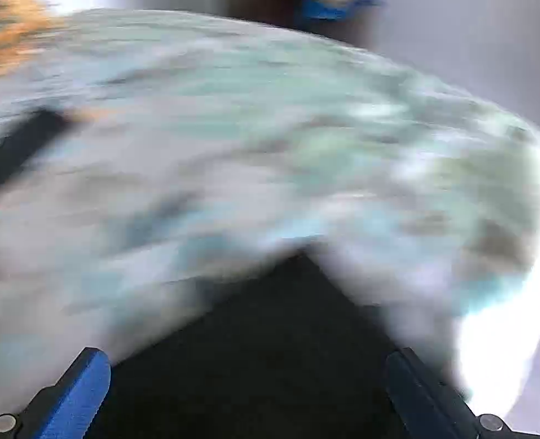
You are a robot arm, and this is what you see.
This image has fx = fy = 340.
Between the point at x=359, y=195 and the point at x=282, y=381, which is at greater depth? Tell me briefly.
The farther one is the point at x=359, y=195.
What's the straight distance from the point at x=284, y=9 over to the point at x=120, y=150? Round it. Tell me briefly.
62 in
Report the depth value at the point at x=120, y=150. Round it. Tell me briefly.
I'd estimate 12 in.
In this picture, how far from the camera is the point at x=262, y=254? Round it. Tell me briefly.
The depth is 8 in.
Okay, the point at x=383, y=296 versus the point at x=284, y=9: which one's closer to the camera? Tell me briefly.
The nearer one is the point at x=383, y=296.
